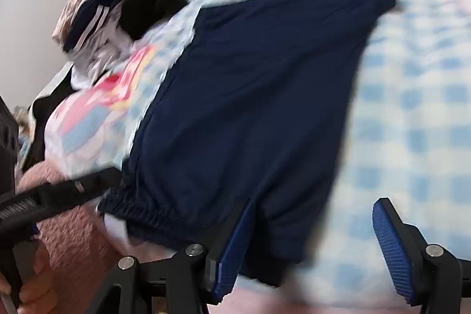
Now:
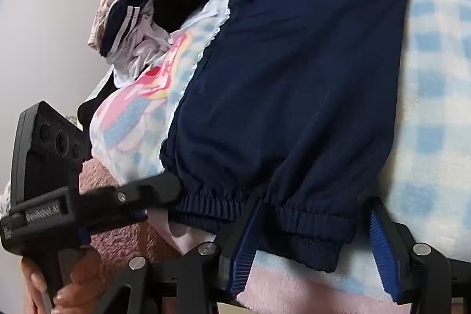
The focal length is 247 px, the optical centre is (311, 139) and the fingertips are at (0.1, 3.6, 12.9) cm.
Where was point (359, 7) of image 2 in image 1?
[317, 54]
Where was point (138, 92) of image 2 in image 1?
[98, 99]
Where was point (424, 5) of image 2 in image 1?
[374, 57]
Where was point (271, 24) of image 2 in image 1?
[234, 56]
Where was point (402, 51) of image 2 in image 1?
[349, 98]
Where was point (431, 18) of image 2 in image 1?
[379, 70]
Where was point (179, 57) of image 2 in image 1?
[142, 70]
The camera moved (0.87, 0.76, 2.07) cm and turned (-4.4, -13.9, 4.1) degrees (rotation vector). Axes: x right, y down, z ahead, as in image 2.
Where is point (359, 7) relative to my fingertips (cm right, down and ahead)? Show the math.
Same point in image 1: (317, 54)
Lens distortion: too large to triangulate
Depth by eye ≈ 14.2 cm
Right of the camera ≈ 3.1 cm
Down from the camera ≈ -8.6 cm
Offset = (right, down, depth) - fingertips = (3.1, -8.6, 14.2) - (0.1, 3.6, 12.9) = (3.0, -12.2, 1.3) cm
Would closing now pinch that exact spot? no
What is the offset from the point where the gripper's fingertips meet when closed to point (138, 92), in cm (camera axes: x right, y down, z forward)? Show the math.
Same point in image 1: (98, 99)
Lens distortion: too large to triangulate
Depth by eye ≈ 24.2 cm
Right of the camera ≈ -21.2 cm
Down from the camera ≈ -5.8 cm
Offset = (right, down, depth) - fingertips = (-21.2, -5.8, 24.2) - (0.1, 3.6, 12.9) = (-21.3, -9.4, 11.3) cm
Would closing now pinch that exact spot? no
